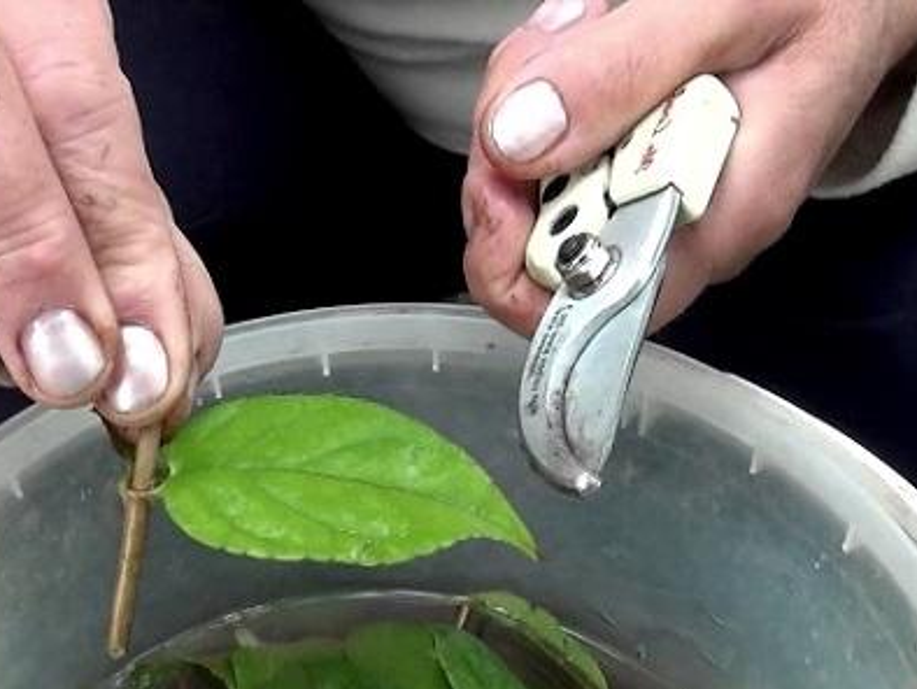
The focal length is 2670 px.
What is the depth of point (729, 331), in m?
0.64
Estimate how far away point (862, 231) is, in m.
0.60
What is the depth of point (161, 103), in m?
0.63
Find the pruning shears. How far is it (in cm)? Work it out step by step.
Location: (610, 275)
Edge pixels: (541, 471), (704, 75)
Apparent size = sqrt((704 - 541)**2 + (471 - 75)**2) = 428 px
Physical size ~ 7.7 cm
Depth = focal length * physical size / apparent size = 2670 * 7.7 / 428 = 48.0 cm
